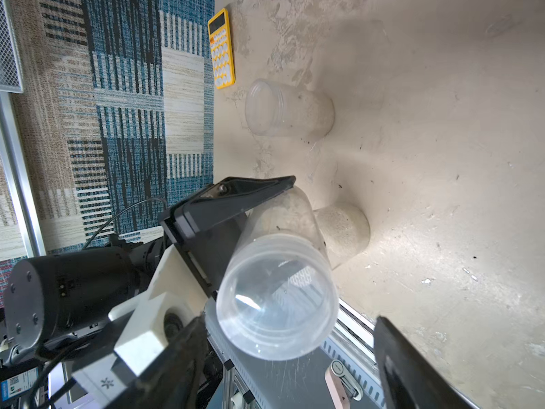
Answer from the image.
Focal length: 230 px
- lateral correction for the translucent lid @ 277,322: 7 mm to the left
